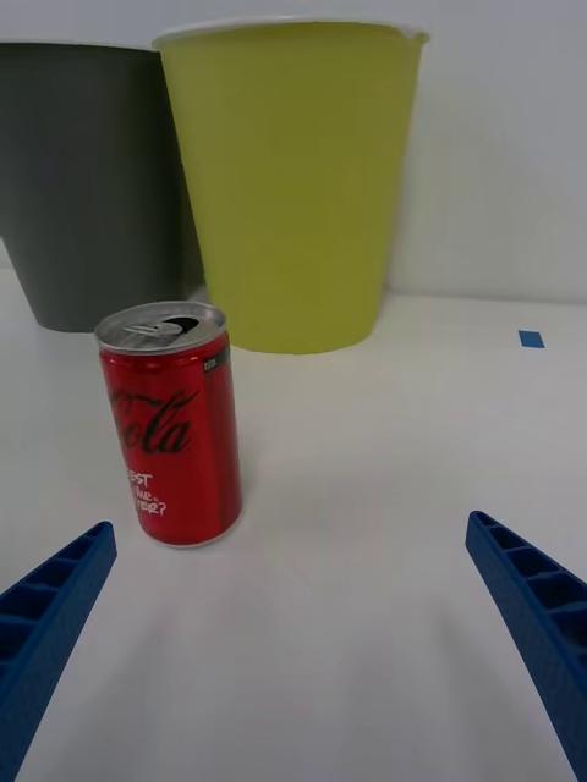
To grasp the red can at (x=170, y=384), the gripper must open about forty-eight millimetres.
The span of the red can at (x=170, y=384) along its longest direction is one hundred ten millimetres.
